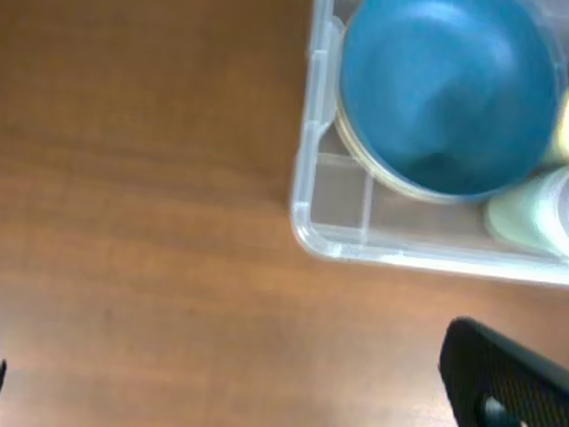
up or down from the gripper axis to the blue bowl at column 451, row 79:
down
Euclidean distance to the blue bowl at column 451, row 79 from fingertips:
42.7 centimeters
